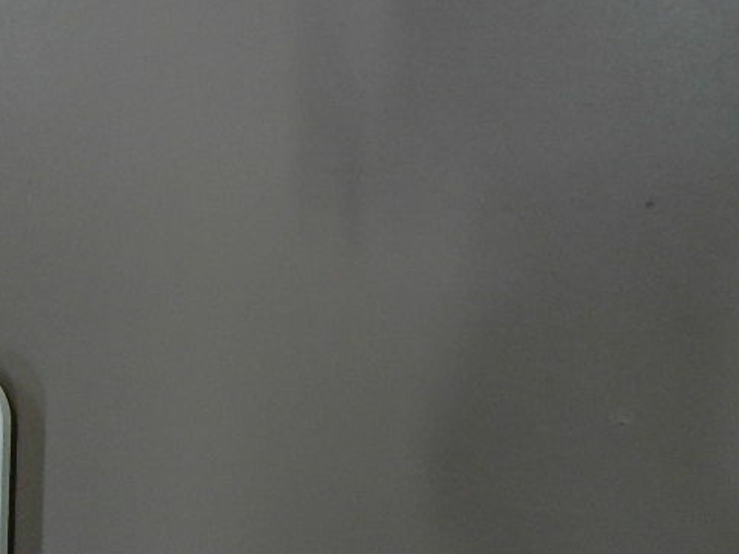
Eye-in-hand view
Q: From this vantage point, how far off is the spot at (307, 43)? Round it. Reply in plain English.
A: In this image, the depth of the spot at (307, 43) is roughly 0.35 meters.
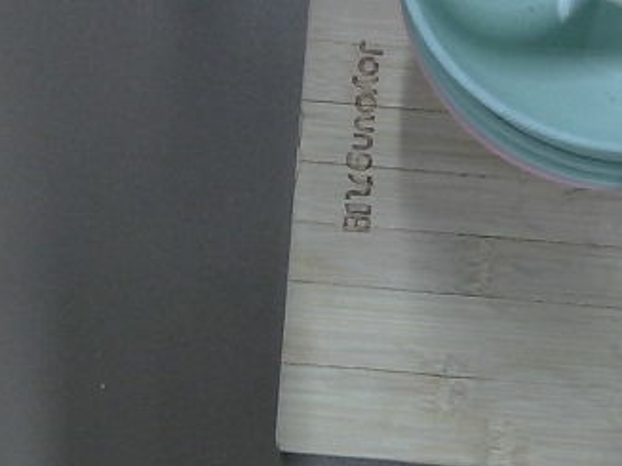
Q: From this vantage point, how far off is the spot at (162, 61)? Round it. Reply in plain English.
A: In this image, the depth of the spot at (162, 61) is roughly 0.34 meters.
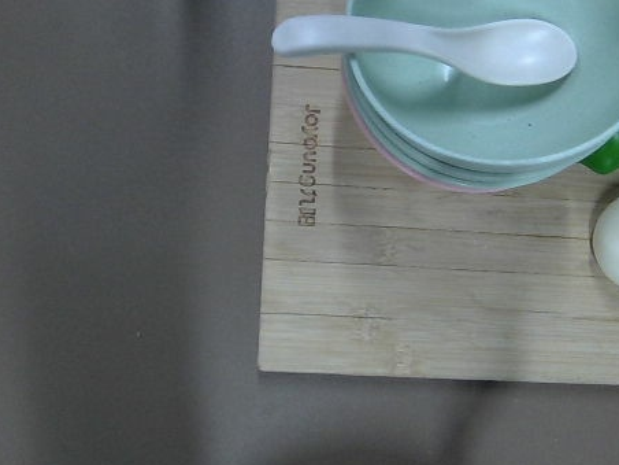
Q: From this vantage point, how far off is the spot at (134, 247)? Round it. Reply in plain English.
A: In this image, the depth of the spot at (134, 247) is roughly 0.37 meters.
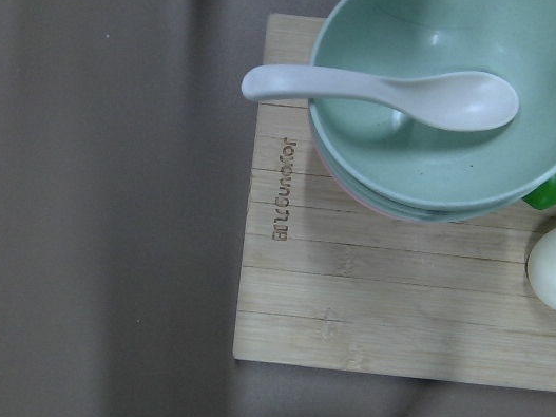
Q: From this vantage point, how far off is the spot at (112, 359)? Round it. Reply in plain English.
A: In this image, the depth of the spot at (112, 359) is roughly 0.35 meters.
